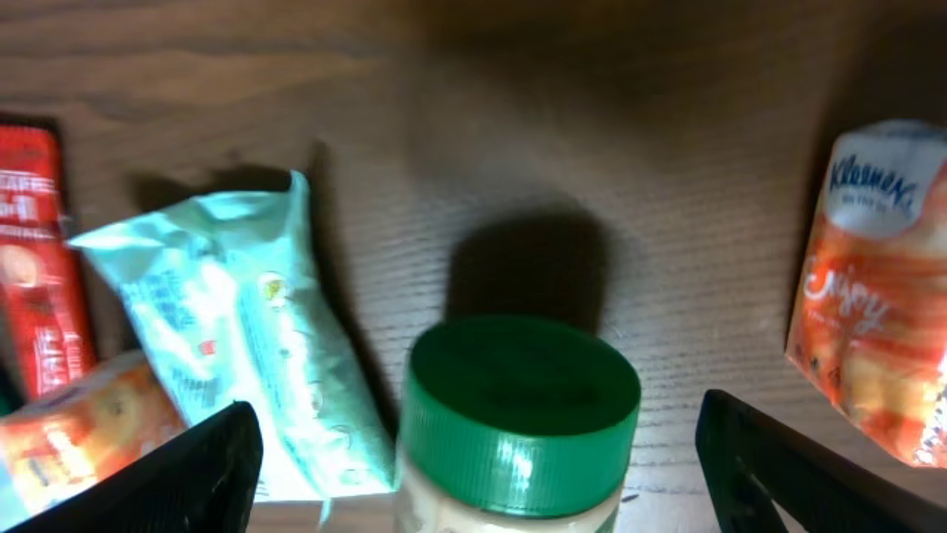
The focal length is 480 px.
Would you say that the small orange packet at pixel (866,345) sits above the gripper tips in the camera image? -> Yes.
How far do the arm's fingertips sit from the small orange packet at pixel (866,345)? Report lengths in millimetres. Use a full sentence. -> Measured from the fingertips, the small orange packet at pixel (866,345) is 104 mm away.
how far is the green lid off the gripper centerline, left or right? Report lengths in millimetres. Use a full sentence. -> Measured left/right from the fingertips, the green lid sits 14 mm right.
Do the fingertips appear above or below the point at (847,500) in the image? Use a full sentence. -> In the image, the fingertips are above the point at (847,500).
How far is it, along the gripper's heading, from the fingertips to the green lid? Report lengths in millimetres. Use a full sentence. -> The axial distance from the jaws to the green lid is 27 mm.
